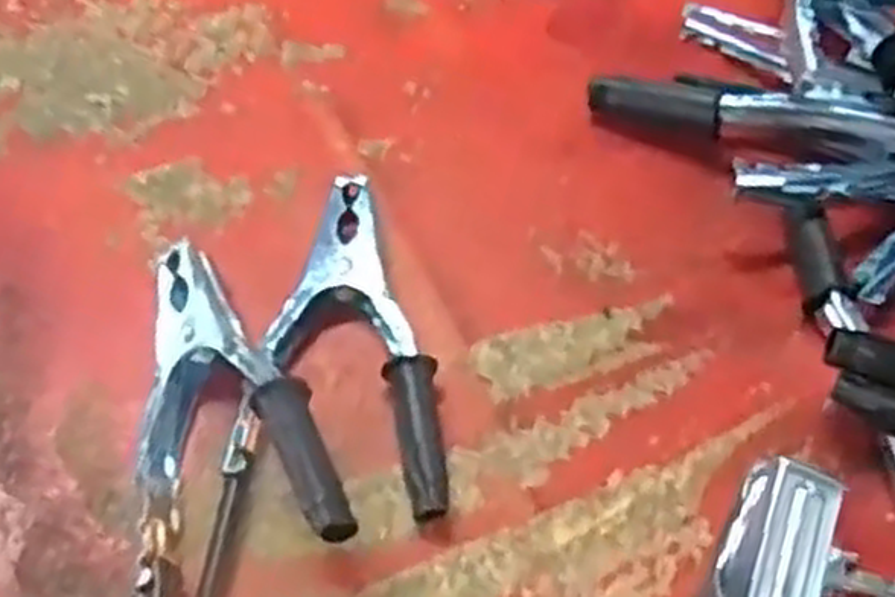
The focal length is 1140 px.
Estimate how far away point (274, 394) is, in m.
0.404
